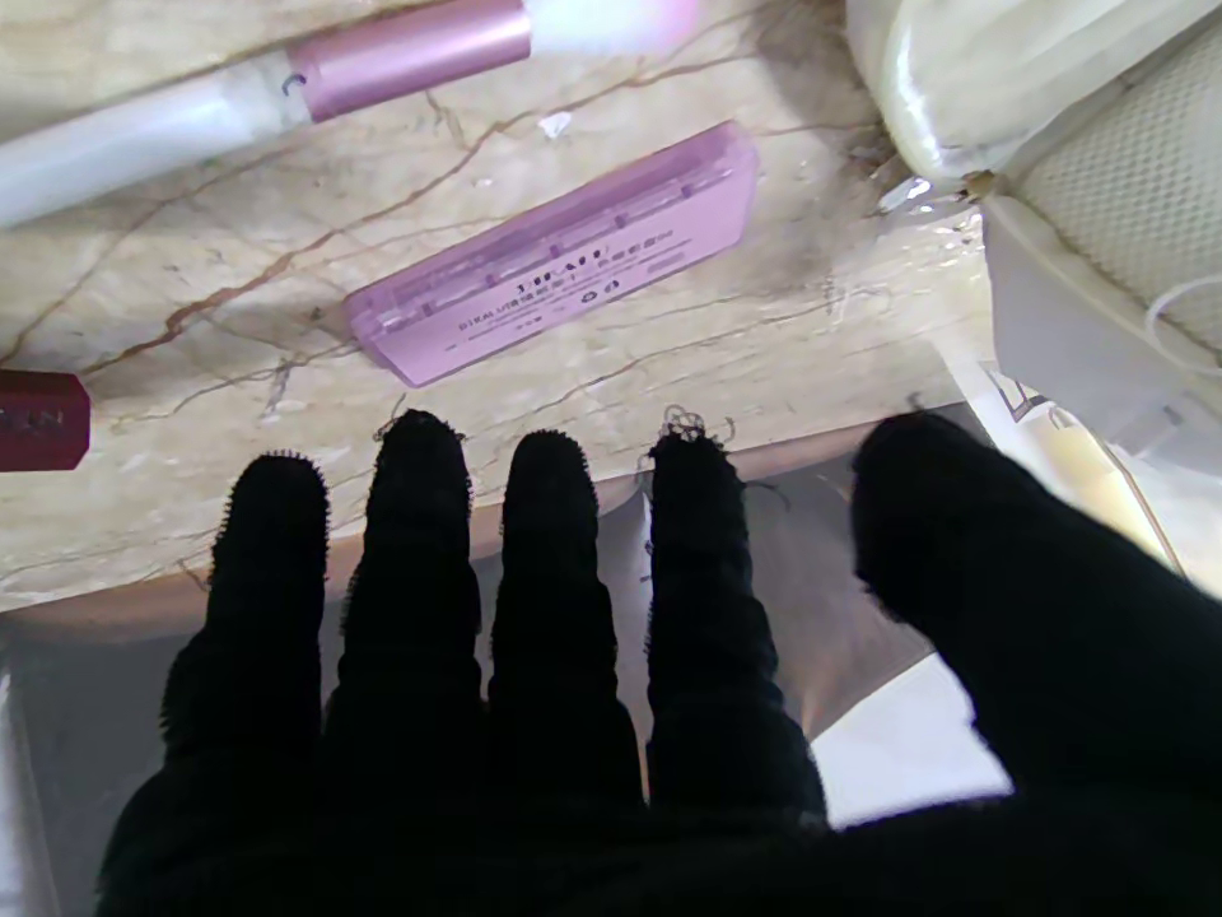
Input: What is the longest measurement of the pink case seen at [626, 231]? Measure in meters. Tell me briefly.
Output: It measures roughly 0.122 m.
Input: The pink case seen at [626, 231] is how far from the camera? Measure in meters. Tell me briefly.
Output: 0.197 m or so.
